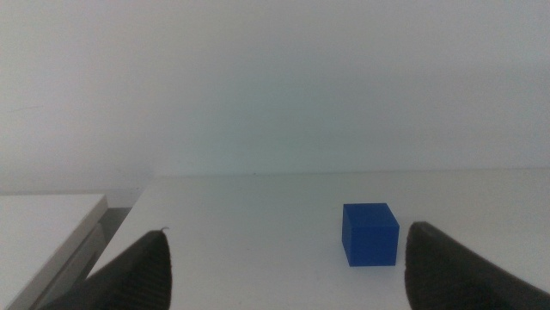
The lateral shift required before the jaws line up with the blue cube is 4 inches to the right.
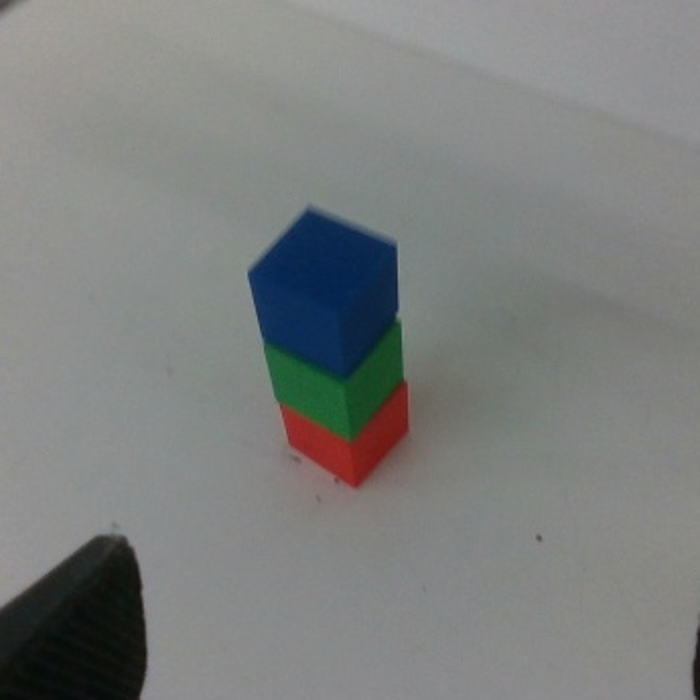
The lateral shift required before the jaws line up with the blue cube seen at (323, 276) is 1 inch to the left.
